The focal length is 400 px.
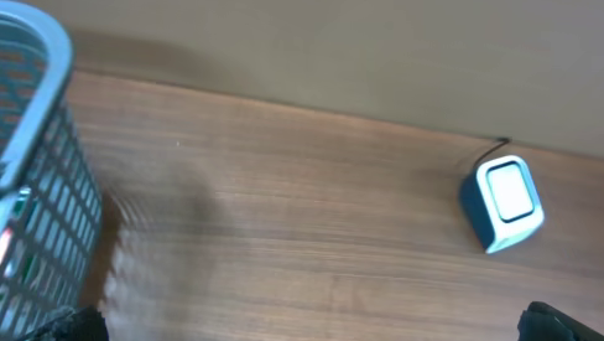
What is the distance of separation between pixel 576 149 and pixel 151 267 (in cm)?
73.3

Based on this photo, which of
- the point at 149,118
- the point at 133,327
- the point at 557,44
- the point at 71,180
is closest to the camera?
the point at 71,180

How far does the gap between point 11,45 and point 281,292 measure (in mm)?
389

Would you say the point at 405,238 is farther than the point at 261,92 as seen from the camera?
No

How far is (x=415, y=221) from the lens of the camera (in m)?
0.602

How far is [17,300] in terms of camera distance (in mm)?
315

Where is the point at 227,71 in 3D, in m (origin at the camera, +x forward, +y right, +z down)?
(0.641, -0.117, -0.155)

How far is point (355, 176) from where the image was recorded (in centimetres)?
62.9

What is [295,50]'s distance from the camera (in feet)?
1.925

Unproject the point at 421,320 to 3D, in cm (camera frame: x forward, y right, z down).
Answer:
(52.9, 16.1, 20.2)

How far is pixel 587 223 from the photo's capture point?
2.089 ft

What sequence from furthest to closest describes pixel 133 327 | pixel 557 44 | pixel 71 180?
pixel 557 44, pixel 133 327, pixel 71 180

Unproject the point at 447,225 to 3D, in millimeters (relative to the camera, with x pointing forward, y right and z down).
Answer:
(605, 223, 83)

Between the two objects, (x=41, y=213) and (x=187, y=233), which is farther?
(x=187, y=233)

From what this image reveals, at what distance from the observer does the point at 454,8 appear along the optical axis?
49.5cm

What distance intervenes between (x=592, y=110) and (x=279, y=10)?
0.510 m

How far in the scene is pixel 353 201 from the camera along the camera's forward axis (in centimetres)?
60.7

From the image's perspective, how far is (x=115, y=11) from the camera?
0.564 metres

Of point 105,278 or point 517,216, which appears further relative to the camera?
point 517,216

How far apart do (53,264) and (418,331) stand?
43.2cm

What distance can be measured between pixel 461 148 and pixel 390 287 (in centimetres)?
28.5

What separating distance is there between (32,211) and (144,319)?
224mm

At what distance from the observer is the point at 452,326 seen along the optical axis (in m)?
0.528
